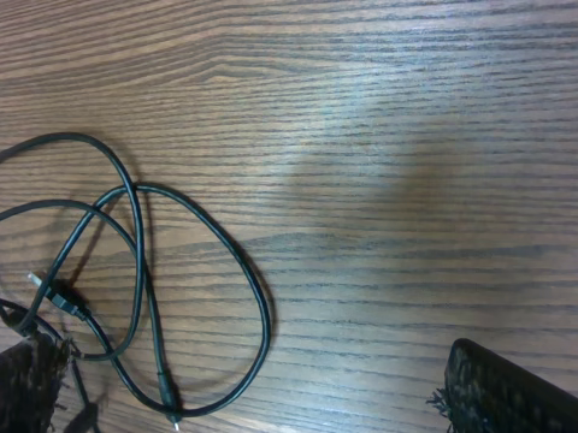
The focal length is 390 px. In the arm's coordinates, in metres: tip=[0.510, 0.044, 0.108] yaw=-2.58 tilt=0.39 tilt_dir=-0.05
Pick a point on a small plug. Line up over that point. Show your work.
Small plug: at (63, 296)
Where the gripper would land: (330, 240)
Gap right in the picture: about -0.175 m
Gap up in the picture: about -0.054 m
Picture right, in the arm's axes = (cos(yaw), sin(yaw)) = (cos(-2.58), sin(-2.58)) = (-0.846, -0.533)
Picture up, in the arm's axes = (-sin(yaw), cos(yaw)) = (0.533, -0.846)
Move = gap right * picture right + gap up * picture up = -0.175 * (-0.846, -0.533) + (-0.054) * (0.533, -0.846) = (0.119, 0.139) m
New position = tip + move = (0.510, 0.044) + (0.119, 0.139) = (0.629, 0.183) m
Distance to move = sqrt(0.119^2 + 0.139^2) = 0.183 m
Already lined up (within 0.02 m)? 0.183 >= 0.02, so no
